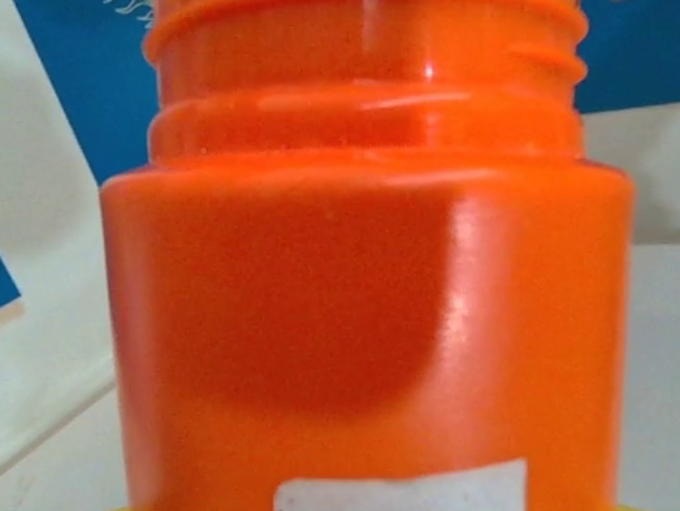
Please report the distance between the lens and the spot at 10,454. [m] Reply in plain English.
Looking through the camera, the spot at 10,454 is about 0.568 m away.
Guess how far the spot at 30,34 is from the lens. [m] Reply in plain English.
From where the picture was taken, the spot at 30,34 is about 0.605 m away.
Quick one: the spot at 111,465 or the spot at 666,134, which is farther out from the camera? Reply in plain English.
Of the spot at 666,134 and the spot at 111,465, the one sitting further away is the spot at 666,134.
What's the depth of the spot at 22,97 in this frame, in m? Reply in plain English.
Seen from the camera, the spot at 22,97 lies at a depth of 0.597 m.
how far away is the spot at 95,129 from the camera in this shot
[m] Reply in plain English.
Measured from the camera, the spot at 95,129 is 0.659 m away.
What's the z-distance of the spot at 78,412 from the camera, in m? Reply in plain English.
Measured from the camera, the spot at 78,412 is 0.622 m away.
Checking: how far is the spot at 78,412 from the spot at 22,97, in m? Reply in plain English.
The real-world distance between the spot at 78,412 and the spot at 22,97 is approximately 0.312 m.
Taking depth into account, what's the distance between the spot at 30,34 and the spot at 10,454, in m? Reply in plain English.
Between the spot at 30,34 and the spot at 10,454, the distance is 0.398 m.
